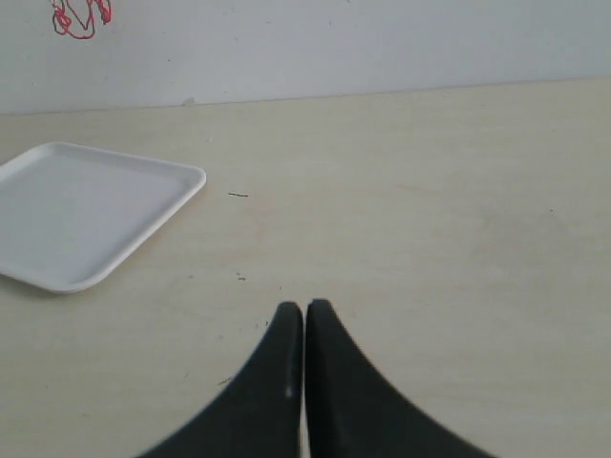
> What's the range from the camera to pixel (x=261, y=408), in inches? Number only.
2.8
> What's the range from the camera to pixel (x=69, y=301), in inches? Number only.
14.9
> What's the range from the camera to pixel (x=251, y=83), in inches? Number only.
26.6
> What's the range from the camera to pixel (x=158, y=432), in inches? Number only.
11.2
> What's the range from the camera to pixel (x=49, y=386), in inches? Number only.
12.4
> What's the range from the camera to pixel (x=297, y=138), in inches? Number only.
23.0
